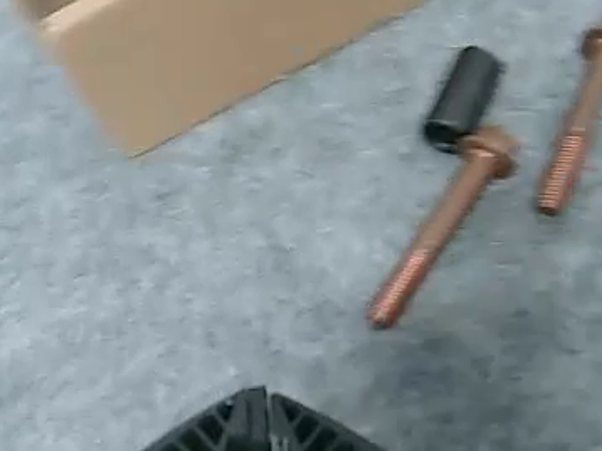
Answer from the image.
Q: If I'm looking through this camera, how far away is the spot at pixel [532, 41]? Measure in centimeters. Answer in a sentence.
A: From the lens, the spot at pixel [532, 41] is about 28 centimetres away.
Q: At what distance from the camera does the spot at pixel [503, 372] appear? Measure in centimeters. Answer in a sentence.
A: The spot at pixel [503, 372] appears at a camera distance of 22 centimetres.
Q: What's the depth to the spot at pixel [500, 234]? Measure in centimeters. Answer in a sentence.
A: The camera sees the spot at pixel [500, 234] at a depth of 25 centimetres.
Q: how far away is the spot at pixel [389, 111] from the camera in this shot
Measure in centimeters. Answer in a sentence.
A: The distance from the camera to the spot at pixel [389, 111] comes out to 28 centimetres.
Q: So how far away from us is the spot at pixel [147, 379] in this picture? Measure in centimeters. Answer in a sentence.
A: In this image, the depth of the spot at pixel [147, 379] is roughly 25 centimetres.
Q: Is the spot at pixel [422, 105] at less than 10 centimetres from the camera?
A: No
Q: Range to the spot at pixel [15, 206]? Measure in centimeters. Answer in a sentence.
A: From the lens, the spot at pixel [15, 206] is about 29 centimetres away.
